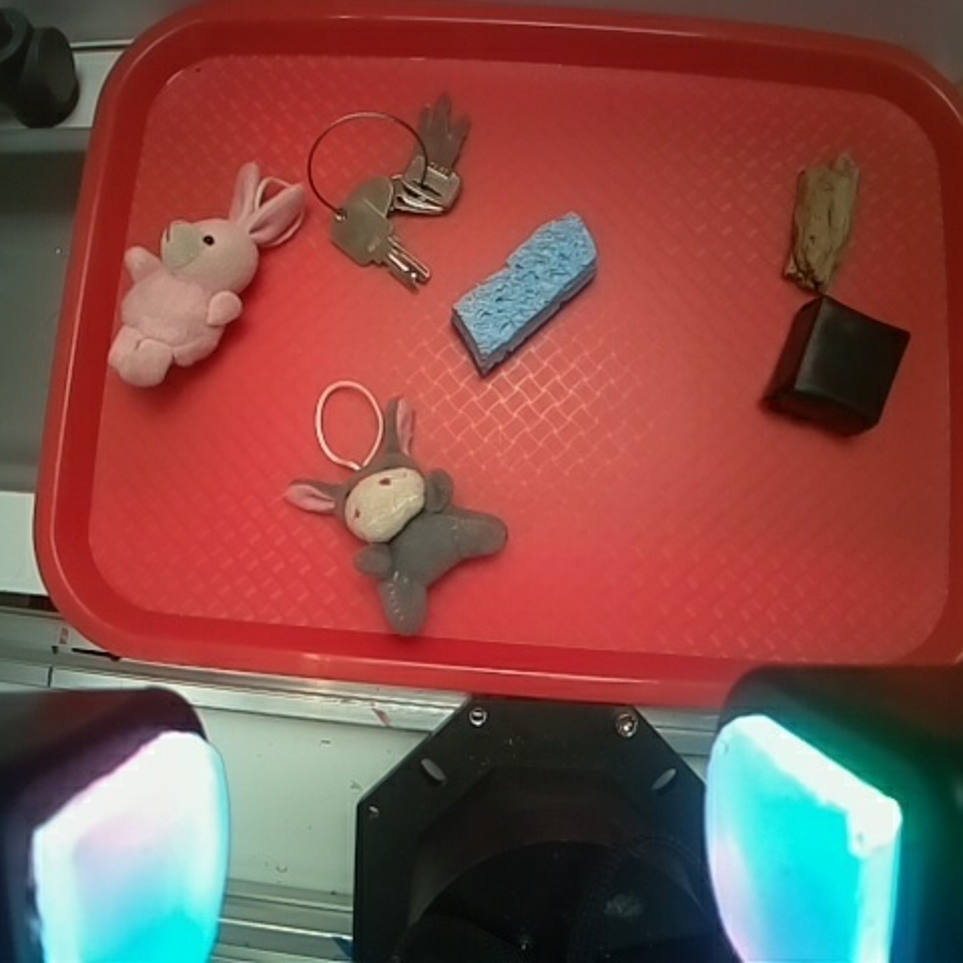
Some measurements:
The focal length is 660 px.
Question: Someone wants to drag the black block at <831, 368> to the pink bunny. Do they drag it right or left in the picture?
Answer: Left.

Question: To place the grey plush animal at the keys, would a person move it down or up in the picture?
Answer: Up.

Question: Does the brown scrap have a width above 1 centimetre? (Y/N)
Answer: Y.

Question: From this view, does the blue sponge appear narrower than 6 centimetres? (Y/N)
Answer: Y.

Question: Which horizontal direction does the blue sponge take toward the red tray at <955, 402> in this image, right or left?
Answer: Right.

